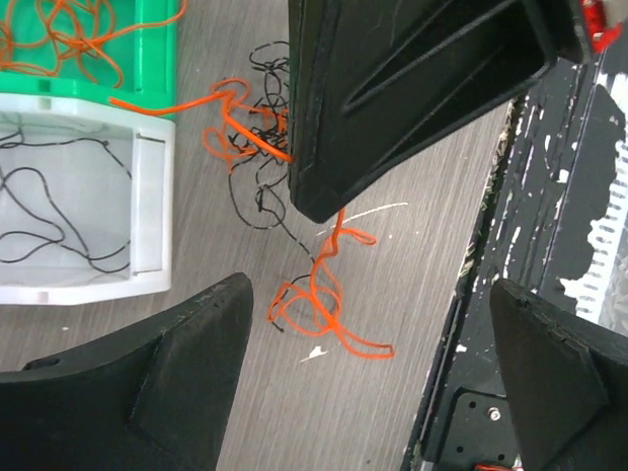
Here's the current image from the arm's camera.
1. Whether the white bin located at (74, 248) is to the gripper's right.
No
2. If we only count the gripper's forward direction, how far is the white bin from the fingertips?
11.2 centimeters
